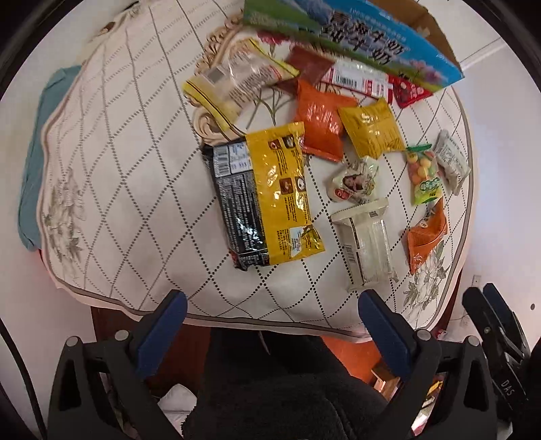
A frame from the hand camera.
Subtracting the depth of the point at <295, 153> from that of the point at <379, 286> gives 4.1cm.
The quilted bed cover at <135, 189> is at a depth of 21.3cm.
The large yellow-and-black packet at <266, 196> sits 22.0cm from the camera.
